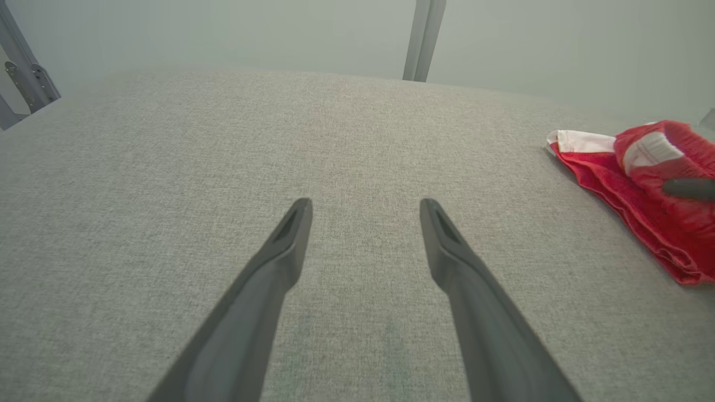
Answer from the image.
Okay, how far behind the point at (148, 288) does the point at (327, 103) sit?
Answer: about 16.7 cm
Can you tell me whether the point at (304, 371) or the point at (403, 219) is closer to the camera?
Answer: the point at (304, 371)
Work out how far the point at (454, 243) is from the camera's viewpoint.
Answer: about 8.2 cm
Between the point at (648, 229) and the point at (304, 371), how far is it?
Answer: about 25.6 cm
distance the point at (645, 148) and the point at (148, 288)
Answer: about 34.9 cm
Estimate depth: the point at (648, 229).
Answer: about 19.2 cm
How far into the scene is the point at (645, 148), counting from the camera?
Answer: about 19.7 cm
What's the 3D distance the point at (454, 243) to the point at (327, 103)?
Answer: about 26.8 cm
